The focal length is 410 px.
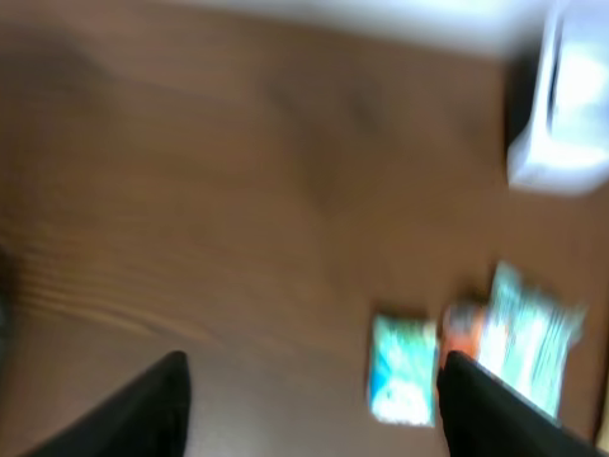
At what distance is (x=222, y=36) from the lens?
0.425 m

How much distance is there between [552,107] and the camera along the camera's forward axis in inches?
13.72

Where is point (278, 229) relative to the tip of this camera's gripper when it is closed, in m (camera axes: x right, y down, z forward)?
(-0.025, -0.033, 0.295)

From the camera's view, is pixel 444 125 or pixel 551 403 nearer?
pixel 551 403

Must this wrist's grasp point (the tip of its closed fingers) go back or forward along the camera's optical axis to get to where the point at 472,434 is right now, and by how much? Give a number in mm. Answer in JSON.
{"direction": "back", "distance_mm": 26}

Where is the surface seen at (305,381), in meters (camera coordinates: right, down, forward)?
(0.001, 0.135, 0.364)

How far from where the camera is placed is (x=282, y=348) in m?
0.369

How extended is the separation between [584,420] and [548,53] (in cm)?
33.1

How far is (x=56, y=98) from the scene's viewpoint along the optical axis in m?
0.403

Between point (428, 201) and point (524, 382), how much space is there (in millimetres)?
179

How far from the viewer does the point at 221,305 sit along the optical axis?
37.3 cm

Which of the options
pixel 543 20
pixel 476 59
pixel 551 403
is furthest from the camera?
pixel 476 59

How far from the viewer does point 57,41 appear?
415mm

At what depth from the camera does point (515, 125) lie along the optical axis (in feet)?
1.345

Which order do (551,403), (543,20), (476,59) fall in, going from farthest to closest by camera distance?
(476,59) → (543,20) → (551,403)

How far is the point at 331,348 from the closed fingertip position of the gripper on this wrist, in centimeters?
28.7

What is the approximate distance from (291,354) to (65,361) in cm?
19.5

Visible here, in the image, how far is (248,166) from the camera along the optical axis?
1.313 feet

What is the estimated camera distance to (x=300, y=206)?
0.395 metres

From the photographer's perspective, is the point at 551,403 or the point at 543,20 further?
the point at 543,20

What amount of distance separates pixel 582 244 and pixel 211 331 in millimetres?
372

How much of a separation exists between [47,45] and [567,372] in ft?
1.962

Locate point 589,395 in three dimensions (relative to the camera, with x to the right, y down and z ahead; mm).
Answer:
(266, 156, 376)

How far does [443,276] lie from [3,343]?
15.59 inches

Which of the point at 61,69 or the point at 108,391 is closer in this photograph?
the point at 108,391

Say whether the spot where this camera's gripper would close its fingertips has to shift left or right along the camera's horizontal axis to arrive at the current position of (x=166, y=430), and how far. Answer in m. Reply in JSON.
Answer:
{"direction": "left", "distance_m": 0.029}

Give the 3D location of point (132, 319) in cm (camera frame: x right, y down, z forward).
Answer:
(-15.2, 8.0, 36.6)
